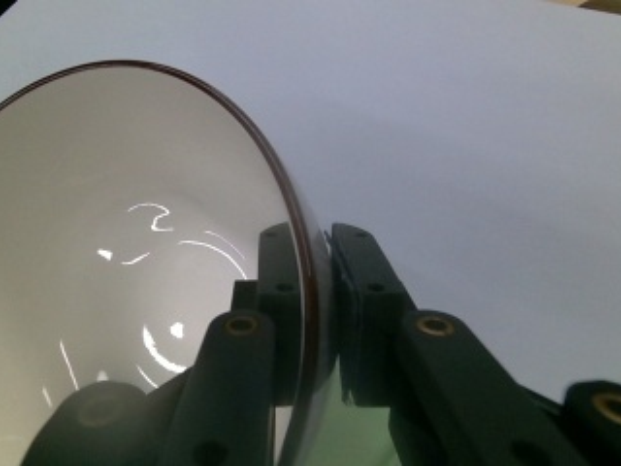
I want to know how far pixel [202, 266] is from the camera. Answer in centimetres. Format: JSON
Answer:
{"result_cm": 13}
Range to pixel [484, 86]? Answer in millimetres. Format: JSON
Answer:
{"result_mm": 255}
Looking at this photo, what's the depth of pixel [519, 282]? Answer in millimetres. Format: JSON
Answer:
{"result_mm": 202}
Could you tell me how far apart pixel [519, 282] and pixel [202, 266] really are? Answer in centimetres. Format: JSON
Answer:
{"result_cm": 15}
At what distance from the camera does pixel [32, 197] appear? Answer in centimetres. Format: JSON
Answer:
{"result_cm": 14}
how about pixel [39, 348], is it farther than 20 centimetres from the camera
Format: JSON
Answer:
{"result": false}
